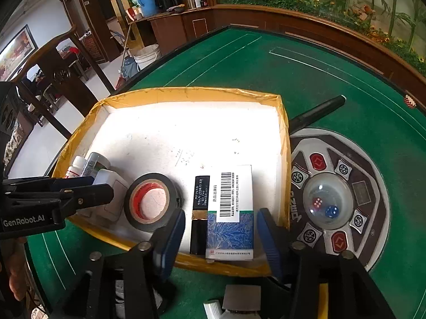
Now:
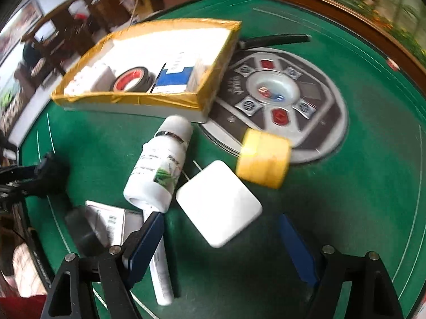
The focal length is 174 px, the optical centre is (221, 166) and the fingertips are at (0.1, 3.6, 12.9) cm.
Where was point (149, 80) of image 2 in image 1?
[179, 201]
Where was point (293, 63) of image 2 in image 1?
[341, 151]
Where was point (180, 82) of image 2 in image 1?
[242, 244]
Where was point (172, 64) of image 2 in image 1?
[218, 200]
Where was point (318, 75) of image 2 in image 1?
[365, 164]
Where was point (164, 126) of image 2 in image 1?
[234, 301]
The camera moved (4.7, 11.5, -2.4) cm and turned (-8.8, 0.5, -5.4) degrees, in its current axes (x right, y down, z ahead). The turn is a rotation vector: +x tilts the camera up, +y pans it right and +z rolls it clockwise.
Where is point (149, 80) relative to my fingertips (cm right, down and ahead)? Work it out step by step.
Match in image 1: (179, 201)
Lens distortion: too large to triangulate
Depth by eye ≈ 18.7 cm
Right of the camera ≈ -9.1 cm
Down from the camera ≈ -10.9 cm
From the fingertips = (right, down, depth) - fingertips = (-9.1, -10.9, 18.7) - (0.1, 3.6, 12.9) = (-9.2, -14.5, 5.8) cm
Between the fingers? no
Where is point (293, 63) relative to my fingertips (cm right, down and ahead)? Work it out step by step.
Match in image 1: (341, 151)
Lens distortion: too large to triangulate
Depth by eye ≈ 19.8 cm
Right of the camera ≈ 10.2 cm
Down from the camera ≈ -14.6 cm
From the fingertips = (right, down, depth) - fingertips = (10.2, -14.6, 19.8) - (0.1, 3.6, 12.9) = (10.1, -18.2, 6.9) cm
Between the fingers? no
